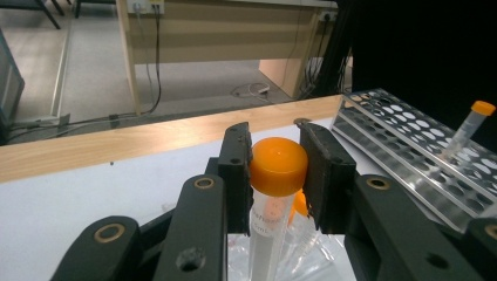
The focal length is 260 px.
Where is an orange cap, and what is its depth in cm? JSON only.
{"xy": [278, 164], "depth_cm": 9.2}
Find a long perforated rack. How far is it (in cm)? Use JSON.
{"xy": [399, 136], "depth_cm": 35.2}
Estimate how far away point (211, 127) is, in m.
0.461
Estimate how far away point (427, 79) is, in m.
0.974
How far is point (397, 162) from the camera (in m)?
0.371
